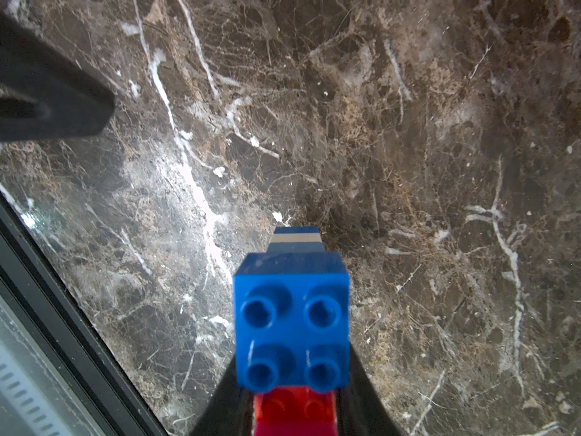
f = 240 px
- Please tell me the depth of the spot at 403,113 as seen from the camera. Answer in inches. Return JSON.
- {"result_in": 7.9}
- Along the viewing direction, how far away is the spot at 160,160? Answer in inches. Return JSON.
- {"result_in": 8.5}
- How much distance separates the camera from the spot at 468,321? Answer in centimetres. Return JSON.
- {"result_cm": 23.3}
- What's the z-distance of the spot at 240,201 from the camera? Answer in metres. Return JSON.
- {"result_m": 0.221}
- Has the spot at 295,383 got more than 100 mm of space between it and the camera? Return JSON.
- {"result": false}
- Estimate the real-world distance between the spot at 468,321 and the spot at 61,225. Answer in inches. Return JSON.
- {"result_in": 15.6}
